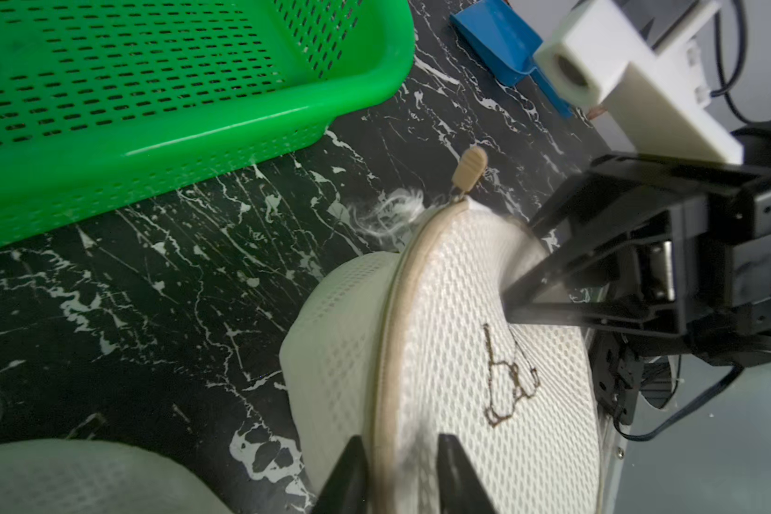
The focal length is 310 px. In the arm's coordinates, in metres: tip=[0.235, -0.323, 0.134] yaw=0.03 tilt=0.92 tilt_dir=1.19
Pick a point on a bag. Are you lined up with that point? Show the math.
Bag: pixel (479, 364)
Spot straight below the gripper: (407, 452)
Offset right in the image ≈ 0.034 m
Offset up in the image ≈ 0.026 m
Image right, in the arm's axes = (cos(yaw), sin(yaw)) = (cos(0.03), sin(0.03)) = (1.000, 0.030)
Image up, in the arm's axes = (-sin(yaw), cos(yaw)) = (-0.030, 1.000)
Move = offset right * image right + offset up * image up = 0.034 * (1.000, 0.030) + 0.026 * (-0.030, 1.000) = (0.033, 0.027) m
New position = tip + move = (0.235, -0.323) + (0.033, 0.027) = (0.268, -0.296) m
Length of the move = sqrt(0.033^2 + 0.027^2) = 0.043 m
Lined up (within 0.02 m)? 0.043 >= 0.02, so no
